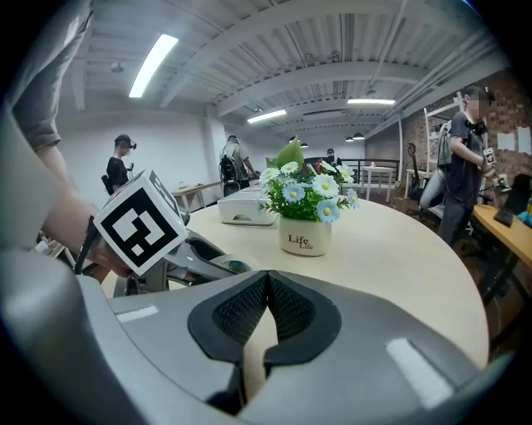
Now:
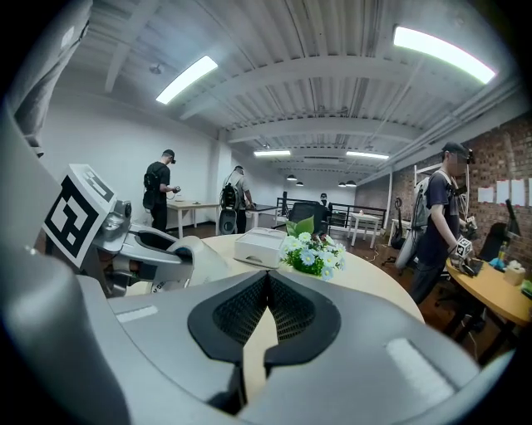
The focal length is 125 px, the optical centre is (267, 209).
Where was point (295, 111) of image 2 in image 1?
[280, 65]
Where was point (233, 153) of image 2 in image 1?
[226, 127]
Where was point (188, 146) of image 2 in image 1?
[177, 131]
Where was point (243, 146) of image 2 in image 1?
[234, 117]
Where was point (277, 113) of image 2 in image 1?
[261, 72]
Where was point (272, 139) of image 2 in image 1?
[263, 100]
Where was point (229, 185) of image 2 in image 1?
[225, 157]
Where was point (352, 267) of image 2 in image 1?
[369, 214]
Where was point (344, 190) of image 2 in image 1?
[352, 145]
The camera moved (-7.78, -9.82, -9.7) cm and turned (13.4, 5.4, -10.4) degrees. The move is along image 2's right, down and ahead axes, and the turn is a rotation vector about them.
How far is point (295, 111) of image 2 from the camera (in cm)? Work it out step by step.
Match in image 1: (280, 65)
Lens distortion: too large to triangulate
Depth ≈ 235.4 cm
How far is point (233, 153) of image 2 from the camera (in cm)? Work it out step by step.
Match in image 1: (226, 127)
Lens distortion: too large to triangulate
Depth ≈ 399.0 cm
